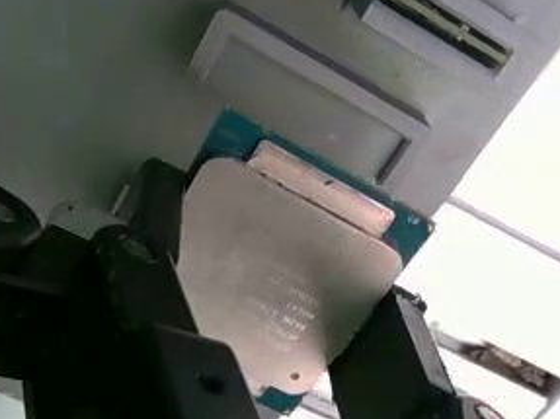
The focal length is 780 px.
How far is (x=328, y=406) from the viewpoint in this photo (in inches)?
9.50

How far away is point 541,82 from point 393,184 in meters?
0.046

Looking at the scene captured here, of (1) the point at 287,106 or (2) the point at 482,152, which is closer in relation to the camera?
(1) the point at 287,106

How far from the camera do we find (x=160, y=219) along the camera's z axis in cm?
12.7

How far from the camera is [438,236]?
0.218 meters

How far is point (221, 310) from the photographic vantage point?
0.485ft

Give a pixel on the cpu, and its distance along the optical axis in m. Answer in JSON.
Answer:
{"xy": [287, 269], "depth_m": 0.145}

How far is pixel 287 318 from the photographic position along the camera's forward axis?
0.149 m

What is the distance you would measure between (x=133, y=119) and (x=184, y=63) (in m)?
0.019

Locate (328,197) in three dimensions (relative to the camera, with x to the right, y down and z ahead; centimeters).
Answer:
(0.9, -0.2, 14.2)

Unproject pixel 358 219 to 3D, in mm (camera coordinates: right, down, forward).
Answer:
(14, 2, 144)

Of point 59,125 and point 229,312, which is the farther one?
point 59,125

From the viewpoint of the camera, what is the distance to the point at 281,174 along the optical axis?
0.139 m

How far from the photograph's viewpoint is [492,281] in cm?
22.4

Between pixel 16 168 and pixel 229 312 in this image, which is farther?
pixel 16 168

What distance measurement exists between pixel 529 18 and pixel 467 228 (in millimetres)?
58

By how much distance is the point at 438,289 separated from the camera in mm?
225

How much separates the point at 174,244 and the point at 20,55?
9.2cm
